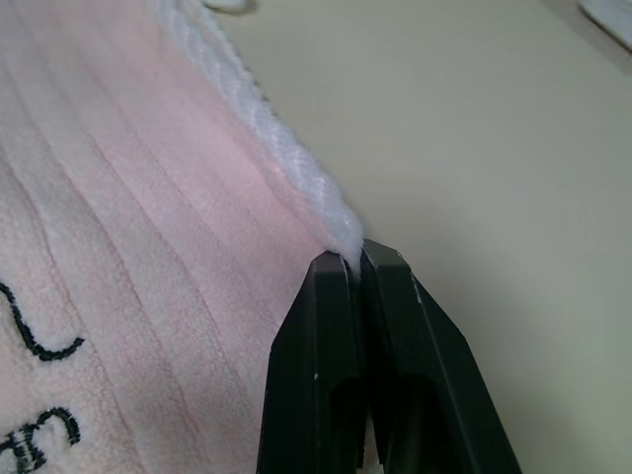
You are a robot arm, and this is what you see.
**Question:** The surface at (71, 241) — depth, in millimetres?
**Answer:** 96

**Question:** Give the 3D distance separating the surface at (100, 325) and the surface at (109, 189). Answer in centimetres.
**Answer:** 3.8

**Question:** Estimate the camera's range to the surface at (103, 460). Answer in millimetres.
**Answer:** 77

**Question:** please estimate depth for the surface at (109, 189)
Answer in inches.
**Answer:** 4.2

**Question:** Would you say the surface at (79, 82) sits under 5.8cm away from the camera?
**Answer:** No

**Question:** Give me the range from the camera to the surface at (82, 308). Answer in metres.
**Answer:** 0.090

